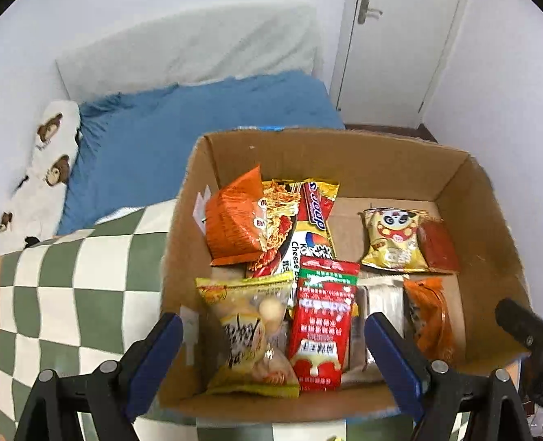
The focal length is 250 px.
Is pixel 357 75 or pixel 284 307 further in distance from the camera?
pixel 357 75

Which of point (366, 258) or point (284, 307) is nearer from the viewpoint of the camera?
point (284, 307)

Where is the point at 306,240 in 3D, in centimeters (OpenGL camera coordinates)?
(3.4, -1.9, -24.0)

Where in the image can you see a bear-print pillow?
(47, 159)

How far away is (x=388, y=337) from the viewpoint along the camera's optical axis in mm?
79

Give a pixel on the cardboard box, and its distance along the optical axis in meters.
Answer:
[352, 163], 0.265 meters

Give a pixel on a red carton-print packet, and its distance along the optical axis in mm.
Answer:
(321, 317), 212 mm

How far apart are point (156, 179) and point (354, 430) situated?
867mm

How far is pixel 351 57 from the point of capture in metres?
1.252

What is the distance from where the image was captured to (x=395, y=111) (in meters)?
1.639

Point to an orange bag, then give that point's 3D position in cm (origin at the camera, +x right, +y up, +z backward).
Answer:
(236,224), at (-3.0, -0.4, -21.5)

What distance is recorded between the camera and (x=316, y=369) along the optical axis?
0.645ft

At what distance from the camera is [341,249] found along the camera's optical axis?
279mm

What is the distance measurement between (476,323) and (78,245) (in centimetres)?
50.0

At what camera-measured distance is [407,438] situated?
15.8 cm

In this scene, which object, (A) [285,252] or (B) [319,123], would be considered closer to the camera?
(A) [285,252]

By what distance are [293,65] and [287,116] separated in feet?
1.623

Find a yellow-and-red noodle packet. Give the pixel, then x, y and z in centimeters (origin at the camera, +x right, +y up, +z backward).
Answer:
(312,221), at (4.1, 0.0, -24.9)

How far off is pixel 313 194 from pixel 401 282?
0.134 meters

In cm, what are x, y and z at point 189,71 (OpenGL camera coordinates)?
(-43.7, 81.6, -113.1)

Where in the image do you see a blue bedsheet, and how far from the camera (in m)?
(189, 131), 0.932 m

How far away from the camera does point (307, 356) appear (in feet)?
0.657

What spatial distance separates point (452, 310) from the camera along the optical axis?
23.2 cm
